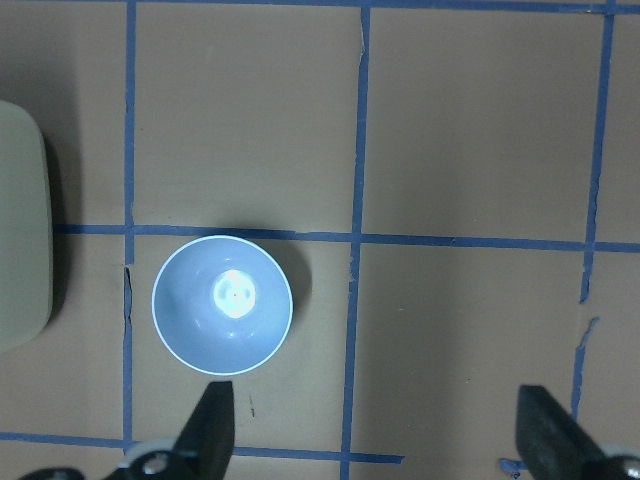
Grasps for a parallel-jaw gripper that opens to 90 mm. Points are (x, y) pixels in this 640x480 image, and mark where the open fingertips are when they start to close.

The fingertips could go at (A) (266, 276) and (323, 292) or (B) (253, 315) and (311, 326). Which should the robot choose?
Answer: B

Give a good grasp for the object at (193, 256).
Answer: [[145, 312], [224, 313]]

